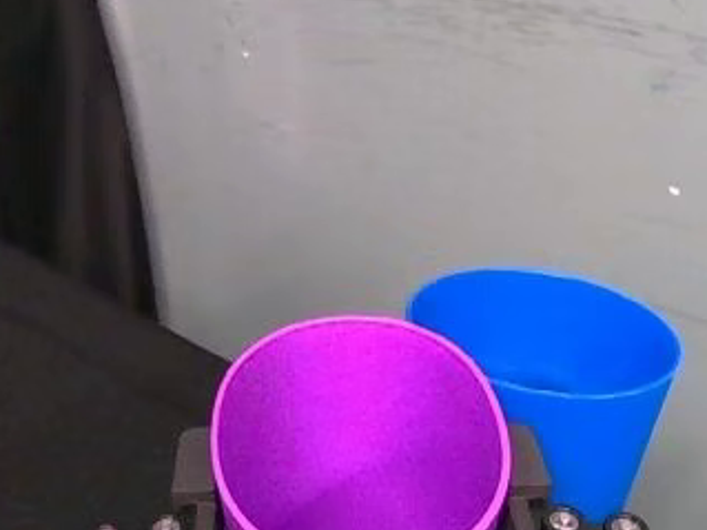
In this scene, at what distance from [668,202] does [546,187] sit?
3.48 inches

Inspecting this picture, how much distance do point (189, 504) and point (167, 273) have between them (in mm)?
918

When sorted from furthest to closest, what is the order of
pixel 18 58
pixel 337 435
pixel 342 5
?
pixel 18 58, pixel 342 5, pixel 337 435

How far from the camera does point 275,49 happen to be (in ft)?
2.49

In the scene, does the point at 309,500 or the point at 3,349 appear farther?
the point at 3,349

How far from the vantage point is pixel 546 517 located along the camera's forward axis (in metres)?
0.15

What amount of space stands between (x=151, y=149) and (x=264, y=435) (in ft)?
2.71

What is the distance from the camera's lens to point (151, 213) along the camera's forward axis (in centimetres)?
100.6

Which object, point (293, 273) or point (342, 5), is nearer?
point (342, 5)

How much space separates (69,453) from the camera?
440mm

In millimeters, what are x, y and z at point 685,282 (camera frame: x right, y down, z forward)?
(219, 11, 596)

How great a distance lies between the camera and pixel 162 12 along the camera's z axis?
847mm

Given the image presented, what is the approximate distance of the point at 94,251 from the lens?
971 mm

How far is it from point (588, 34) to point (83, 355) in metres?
0.37

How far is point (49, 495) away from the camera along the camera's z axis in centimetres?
41.7

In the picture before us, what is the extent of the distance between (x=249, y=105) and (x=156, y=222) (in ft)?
0.85

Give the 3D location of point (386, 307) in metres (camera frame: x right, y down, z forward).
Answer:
(0.029, 0.037, 0.810)

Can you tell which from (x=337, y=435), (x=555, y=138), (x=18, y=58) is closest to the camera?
(x=337, y=435)

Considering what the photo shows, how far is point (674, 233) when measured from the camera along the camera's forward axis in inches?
23.07

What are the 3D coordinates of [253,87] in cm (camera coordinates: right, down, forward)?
(-9.4, -16.6, 80.3)

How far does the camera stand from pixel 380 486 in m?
0.18

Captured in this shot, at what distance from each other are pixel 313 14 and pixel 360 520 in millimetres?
588

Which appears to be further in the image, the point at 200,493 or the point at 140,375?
the point at 140,375
